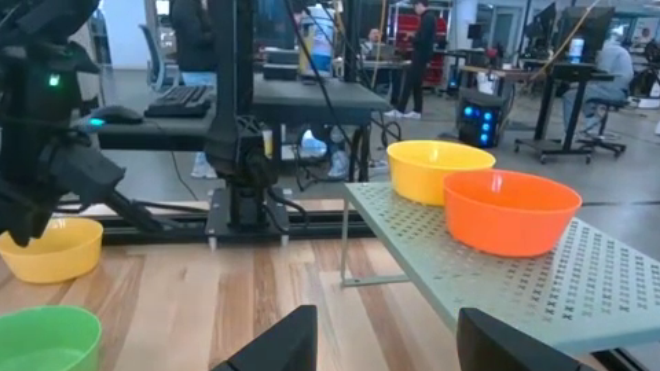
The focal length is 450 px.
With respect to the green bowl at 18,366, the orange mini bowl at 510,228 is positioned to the right in the frame.
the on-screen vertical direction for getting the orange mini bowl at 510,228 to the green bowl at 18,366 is down
